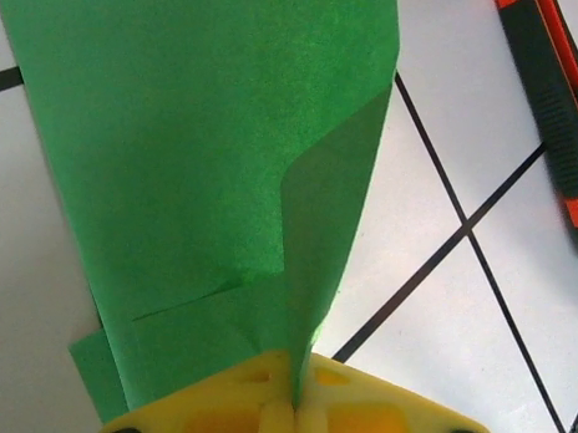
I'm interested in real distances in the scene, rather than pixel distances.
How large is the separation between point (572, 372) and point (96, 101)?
216mm

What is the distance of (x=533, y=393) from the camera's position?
0.638 ft

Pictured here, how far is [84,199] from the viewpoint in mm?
105

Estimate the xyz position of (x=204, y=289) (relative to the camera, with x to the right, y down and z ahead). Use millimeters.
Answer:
(-20, 17, 116)

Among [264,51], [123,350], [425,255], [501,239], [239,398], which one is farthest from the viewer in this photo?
[501,239]

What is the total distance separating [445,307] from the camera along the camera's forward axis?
17.1cm

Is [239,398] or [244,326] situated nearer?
[239,398]

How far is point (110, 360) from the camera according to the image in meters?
0.105

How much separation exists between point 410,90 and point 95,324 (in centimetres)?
13.1

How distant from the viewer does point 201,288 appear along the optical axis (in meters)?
0.115

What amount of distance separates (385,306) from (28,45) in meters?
0.119

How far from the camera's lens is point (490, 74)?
21.1 cm

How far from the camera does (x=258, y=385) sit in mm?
78

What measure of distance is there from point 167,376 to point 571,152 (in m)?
0.198

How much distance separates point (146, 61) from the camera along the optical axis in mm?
115

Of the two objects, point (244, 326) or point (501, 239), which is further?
point (501, 239)

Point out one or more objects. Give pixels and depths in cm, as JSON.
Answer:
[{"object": "paper", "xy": [196, 98], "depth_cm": 12.0}, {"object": "knife", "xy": [562, 85], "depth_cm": 21.6}]

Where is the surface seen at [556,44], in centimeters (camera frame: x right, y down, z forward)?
(12.2, -7.9, 22.2)
